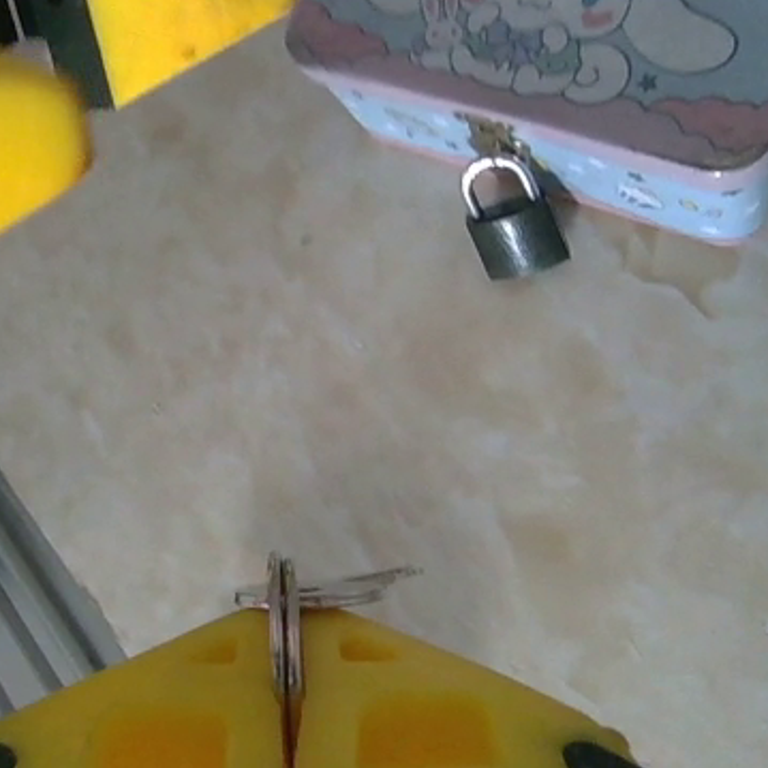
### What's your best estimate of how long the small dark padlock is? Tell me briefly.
close to 0.048 metres

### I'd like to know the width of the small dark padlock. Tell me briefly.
I'd say 0.029 metres.

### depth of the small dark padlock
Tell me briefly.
Maybe 0.313 metres.

